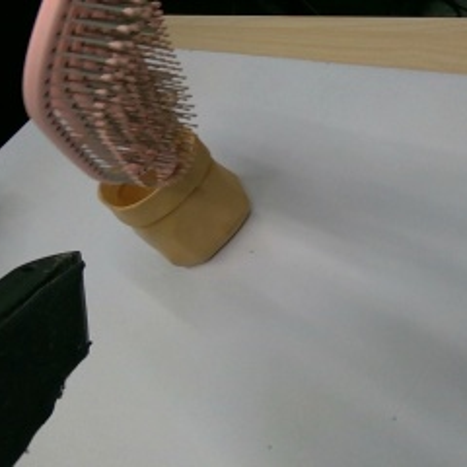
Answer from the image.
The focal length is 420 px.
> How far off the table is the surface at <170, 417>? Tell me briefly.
Measured up from the table, the surface at <170, 417> is at 0.0 in.
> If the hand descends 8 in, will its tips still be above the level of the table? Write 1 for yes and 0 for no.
0.
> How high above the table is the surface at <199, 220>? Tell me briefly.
Measured up from the table, the surface at <199, 220> is at 1.5 in.
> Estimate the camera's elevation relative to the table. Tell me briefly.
The camera is 9.1 in above the table.
